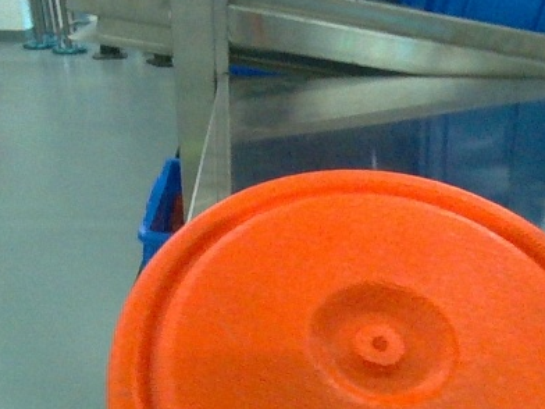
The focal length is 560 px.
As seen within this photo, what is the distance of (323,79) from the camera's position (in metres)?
0.72

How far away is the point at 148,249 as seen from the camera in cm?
94.7

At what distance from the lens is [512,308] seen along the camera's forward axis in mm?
65

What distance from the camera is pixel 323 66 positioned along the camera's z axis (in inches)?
28.54

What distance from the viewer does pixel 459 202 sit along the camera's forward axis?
0.229ft

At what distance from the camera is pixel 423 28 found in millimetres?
733

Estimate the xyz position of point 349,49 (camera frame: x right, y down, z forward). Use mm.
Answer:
(93, -188, 705)

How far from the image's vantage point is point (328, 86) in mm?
693

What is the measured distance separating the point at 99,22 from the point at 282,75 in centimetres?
23.3

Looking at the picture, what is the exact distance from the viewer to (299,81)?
0.71 m

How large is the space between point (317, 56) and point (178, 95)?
0.18 m

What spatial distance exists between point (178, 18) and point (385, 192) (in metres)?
0.64

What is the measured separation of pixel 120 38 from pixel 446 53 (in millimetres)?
405

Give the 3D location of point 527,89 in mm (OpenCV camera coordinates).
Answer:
(312, -140, 702)

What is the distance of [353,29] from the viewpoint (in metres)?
0.69

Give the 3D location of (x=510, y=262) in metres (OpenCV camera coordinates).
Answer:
(0.028, 0.007, 0.066)
